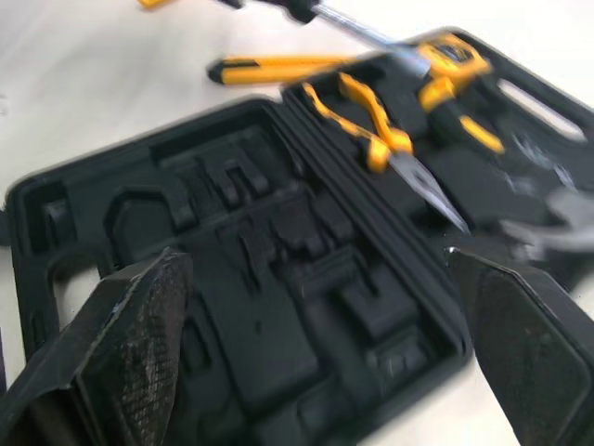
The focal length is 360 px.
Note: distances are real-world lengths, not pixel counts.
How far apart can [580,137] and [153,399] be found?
0.31 meters

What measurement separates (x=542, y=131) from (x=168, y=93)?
0.993ft

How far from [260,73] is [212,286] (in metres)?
0.21

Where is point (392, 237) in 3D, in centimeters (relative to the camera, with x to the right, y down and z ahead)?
(5.5, 0.9, 20.5)

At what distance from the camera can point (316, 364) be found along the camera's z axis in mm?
172

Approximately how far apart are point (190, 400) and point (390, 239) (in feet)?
0.43

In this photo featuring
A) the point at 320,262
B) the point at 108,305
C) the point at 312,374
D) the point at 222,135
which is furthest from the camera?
the point at 222,135

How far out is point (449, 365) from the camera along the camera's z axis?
0.525 ft

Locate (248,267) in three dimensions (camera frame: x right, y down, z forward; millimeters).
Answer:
(-26, 26, 205)

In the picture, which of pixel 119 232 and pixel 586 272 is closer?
pixel 586 272

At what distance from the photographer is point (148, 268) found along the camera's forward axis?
0.247 feet

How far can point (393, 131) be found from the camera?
0.830ft

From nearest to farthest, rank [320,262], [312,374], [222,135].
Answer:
[312,374], [320,262], [222,135]

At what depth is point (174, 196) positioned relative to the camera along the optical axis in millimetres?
233

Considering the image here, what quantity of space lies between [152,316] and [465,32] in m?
0.36

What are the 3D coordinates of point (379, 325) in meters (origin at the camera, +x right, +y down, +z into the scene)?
(0.042, 0.052, 0.180)

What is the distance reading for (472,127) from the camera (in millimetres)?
248

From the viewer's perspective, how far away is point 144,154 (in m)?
0.26

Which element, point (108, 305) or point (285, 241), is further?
point (285, 241)

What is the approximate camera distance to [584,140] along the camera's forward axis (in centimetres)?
24.8

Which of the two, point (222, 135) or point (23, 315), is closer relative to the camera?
point (23, 315)

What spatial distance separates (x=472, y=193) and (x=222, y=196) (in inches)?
6.18

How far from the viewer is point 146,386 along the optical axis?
66 millimetres
